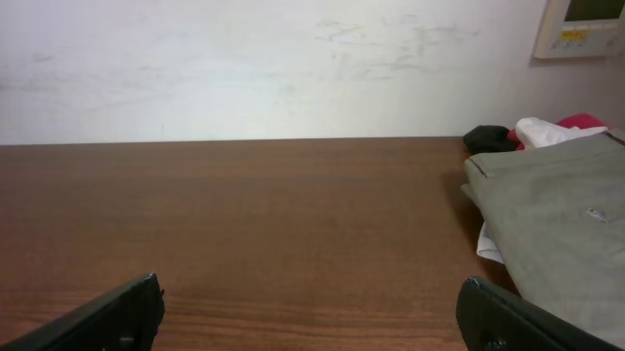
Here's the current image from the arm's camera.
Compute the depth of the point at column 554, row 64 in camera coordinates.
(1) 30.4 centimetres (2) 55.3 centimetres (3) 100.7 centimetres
(2)

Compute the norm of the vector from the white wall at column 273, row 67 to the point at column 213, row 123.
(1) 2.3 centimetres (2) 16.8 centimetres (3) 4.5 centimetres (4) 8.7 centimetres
(2)

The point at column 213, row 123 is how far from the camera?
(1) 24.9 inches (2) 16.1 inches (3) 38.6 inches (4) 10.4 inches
(1)

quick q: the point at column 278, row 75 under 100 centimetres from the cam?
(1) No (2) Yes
(2)

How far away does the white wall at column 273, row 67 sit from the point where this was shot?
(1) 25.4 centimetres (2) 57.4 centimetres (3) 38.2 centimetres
(2)

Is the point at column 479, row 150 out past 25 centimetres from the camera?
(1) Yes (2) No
(1)

